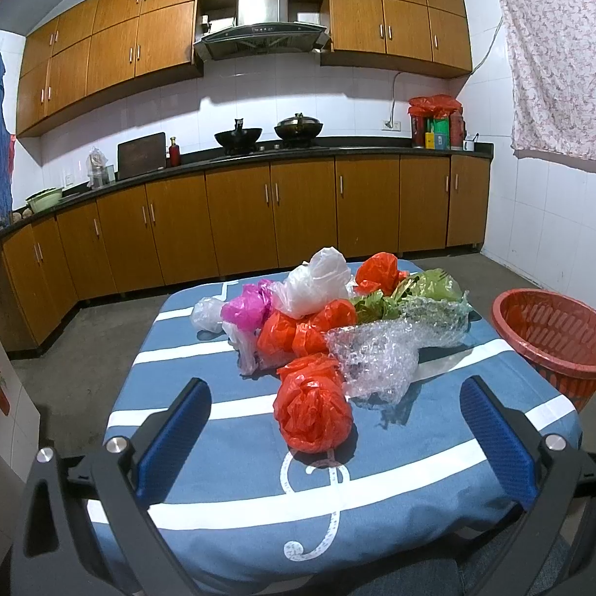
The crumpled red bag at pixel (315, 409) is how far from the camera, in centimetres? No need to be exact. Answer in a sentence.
Looking through the camera, the crumpled red bag at pixel (315, 409) is about 20 cm away.

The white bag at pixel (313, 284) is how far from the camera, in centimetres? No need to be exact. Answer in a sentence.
Looking through the camera, the white bag at pixel (313, 284) is about 26 cm away.

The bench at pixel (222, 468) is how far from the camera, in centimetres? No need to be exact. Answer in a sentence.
Looking through the camera, the bench at pixel (222, 468) is about 24 cm away.

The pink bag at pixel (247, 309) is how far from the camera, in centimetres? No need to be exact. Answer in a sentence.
Looking through the camera, the pink bag at pixel (247, 309) is about 32 cm away.

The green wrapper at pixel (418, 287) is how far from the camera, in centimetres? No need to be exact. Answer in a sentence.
Looking through the camera, the green wrapper at pixel (418, 287) is about 27 cm away.

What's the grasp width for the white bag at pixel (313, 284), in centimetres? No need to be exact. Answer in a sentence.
From the image, the width of the white bag at pixel (313, 284) is estimated at 4 cm.

